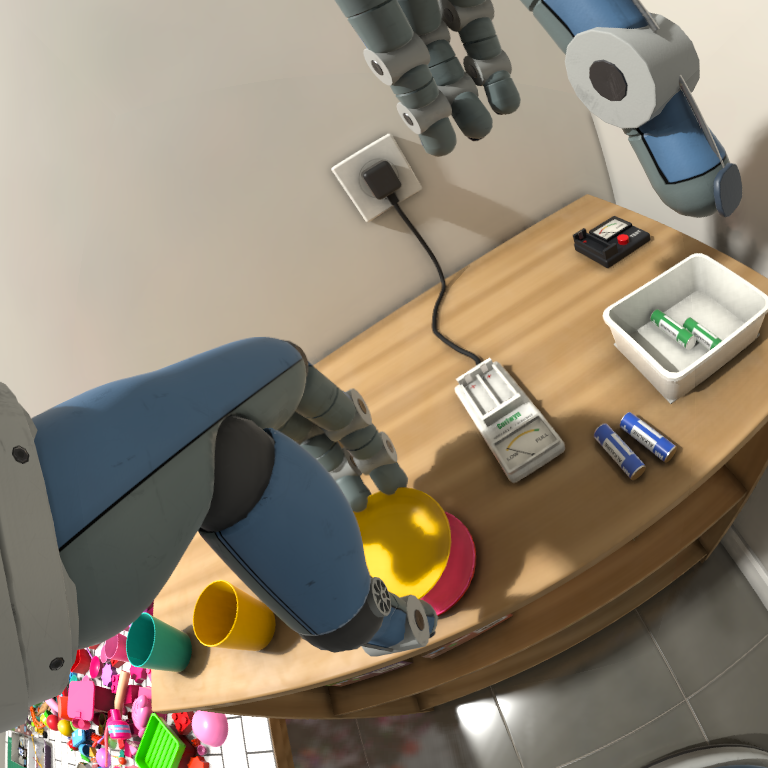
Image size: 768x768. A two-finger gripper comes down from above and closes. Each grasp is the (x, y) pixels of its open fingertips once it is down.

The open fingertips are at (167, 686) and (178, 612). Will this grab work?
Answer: Yes

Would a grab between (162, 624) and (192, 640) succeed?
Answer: Yes

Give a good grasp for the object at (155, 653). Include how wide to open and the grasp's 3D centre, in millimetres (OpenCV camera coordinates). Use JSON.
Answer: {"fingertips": [[167, 680], [179, 620]], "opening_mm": 73, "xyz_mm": [-224, 283, 313]}

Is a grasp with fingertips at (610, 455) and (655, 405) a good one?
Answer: No

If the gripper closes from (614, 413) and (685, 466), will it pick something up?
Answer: Yes

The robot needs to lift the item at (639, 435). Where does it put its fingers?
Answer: [[617, 418], [679, 462]]

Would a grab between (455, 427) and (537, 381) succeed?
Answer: Yes

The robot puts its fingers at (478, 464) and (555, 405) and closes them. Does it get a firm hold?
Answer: Yes

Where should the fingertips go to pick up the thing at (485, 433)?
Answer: [[469, 439], [540, 394]]

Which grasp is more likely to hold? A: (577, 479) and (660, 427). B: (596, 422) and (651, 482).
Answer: B

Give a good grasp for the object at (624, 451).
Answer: [[598, 418], [641, 495]]

